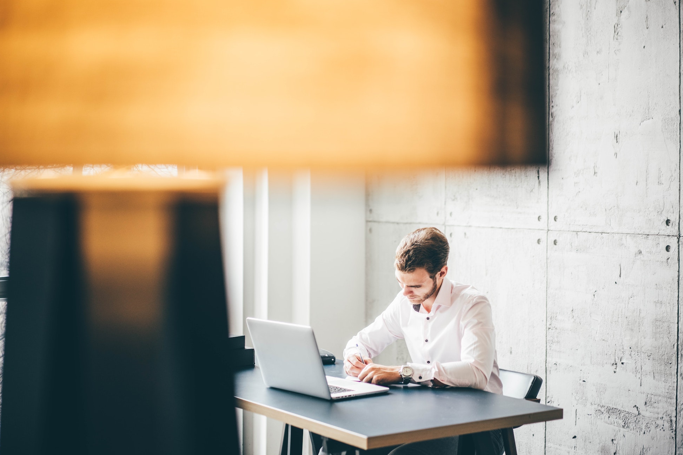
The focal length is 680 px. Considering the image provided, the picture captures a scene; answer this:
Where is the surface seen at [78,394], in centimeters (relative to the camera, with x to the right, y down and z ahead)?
(-13, 8, 34)

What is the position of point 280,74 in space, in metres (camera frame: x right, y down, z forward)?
(-0.03, -0.06, 0.28)

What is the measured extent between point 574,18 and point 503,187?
1.01 meters

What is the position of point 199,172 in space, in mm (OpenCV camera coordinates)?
(-58, -22, 277)

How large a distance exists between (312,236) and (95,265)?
15.8 ft

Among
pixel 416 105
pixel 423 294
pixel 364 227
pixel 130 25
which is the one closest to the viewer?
pixel 130 25

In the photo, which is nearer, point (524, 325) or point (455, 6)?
point (455, 6)

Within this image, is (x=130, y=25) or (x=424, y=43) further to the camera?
(x=424, y=43)

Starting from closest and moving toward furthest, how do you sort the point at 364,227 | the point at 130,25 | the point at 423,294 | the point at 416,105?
1. the point at 130,25
2. the point at 416,105
3. the point at 423,294
4. the point at 364,227

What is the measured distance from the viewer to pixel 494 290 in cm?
436

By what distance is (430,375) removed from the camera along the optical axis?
2.89m

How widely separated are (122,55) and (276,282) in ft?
16.1

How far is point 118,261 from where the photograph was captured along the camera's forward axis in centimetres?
33

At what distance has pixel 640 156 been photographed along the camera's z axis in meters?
3.42

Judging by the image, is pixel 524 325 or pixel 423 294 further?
pixel 524 325

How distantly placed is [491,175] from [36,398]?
0.88ft

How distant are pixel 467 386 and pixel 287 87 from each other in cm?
276

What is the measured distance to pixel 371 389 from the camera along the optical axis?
2793 mm

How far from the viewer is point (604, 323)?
3.65 m

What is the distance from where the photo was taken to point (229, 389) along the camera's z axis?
0.35 metres

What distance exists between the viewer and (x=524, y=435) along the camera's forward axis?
4148 mm

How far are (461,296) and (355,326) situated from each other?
2.24 m

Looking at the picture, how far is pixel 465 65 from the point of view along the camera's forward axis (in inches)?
13.3
